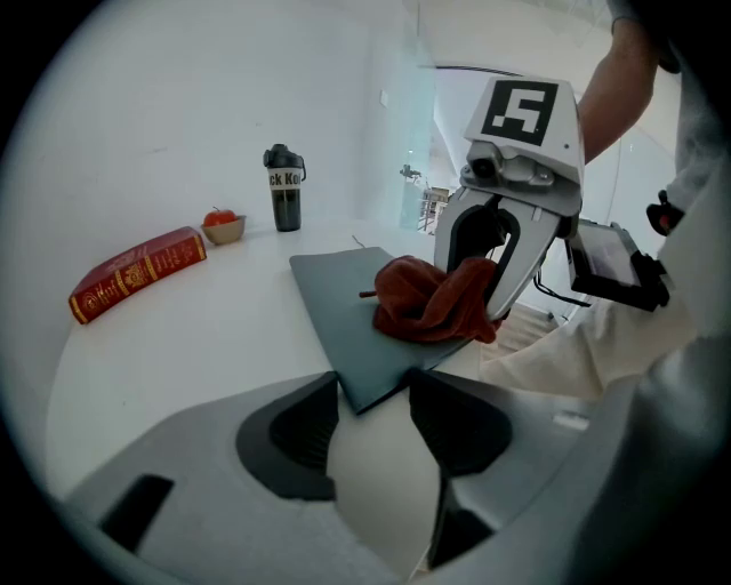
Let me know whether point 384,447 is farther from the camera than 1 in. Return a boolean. True
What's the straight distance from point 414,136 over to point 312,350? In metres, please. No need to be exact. 1.90 m
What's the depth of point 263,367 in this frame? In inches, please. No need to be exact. 4 in
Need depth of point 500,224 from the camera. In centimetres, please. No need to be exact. 12 cm
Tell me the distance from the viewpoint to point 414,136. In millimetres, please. 1236 mm
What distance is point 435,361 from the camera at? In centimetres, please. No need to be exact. 12 cm
